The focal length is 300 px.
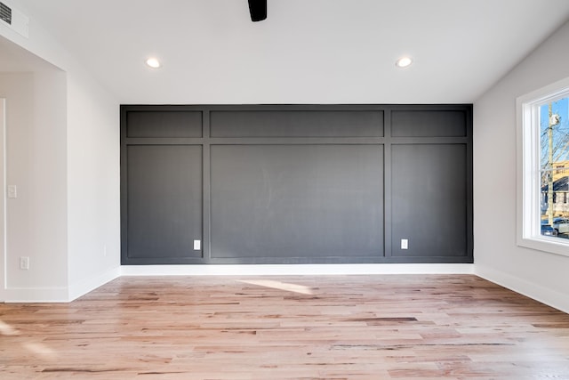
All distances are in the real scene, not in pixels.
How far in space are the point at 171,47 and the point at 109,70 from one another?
0.84 meters

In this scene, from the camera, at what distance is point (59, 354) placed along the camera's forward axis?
199cm

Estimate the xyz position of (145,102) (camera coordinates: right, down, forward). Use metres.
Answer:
(-1.76, -1.10, 3.84)

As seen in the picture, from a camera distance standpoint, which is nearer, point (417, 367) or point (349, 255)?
point (417, 367)

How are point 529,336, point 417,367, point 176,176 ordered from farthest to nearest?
point 176,176 > point 529,336 > point 417,367

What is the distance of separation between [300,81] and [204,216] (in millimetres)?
2034

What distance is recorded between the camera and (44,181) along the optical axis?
293 cm

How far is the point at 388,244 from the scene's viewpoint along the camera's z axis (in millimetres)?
3898

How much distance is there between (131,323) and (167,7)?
2606 mm

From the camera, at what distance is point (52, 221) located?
2.93 m

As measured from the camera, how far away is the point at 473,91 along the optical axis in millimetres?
3646

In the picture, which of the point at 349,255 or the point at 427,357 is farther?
the point at 349,255

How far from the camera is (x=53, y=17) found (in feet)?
8.37

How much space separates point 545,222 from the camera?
307cm

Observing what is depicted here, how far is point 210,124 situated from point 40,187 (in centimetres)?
189

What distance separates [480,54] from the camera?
119 inches

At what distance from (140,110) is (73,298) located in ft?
7.49

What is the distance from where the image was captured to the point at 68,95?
116 inches

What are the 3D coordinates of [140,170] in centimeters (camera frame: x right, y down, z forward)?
(-185, -25, 390)

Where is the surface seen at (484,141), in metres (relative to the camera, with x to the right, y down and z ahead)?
(2.45, -0.60, 3.71)

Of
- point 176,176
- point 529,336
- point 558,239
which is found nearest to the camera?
point 529,336

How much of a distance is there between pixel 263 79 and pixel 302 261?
2.26 meters
